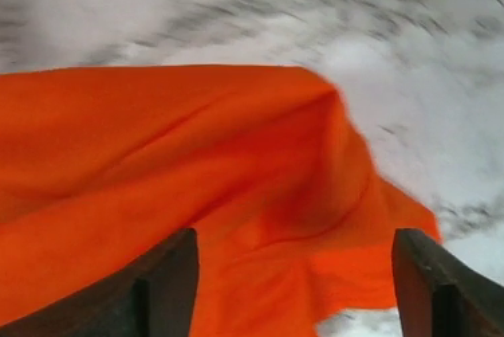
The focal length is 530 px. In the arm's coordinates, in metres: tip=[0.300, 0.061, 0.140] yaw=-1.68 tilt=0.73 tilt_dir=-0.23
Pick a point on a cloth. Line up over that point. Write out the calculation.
Cloth: at (32, 181)
Spot straight below the gripper: (279, 178)
Offset right in the picture ≈ -0.100 m
Offset up in the picture ≈ 0.004 m
Picture right, in the arm's axes = (cos(yaw), sin(yaw)) = (cos(-1.68), sin(-1.68)) = (-0.109, -0.994)
Picture up, in the arm's axes = (-sin(yaw), cos(yaw)) = (0.994, -0.109)
Move = offset right × picture right + offset up × picture up = -0.100 × (-0.109, -0.994) + 0.004 × (0.994, -0.109) = (0.015, 0.099) m
New position = tip + move = (0.300, 0.061) + (0.015, 0.099) = (0.315, 0.160) m
Distance to move = √(0.015² + 0.099²) = 0.100 m
Lined up before the move (within 0.02 m)? 0.100 ≥ 0.02, so no
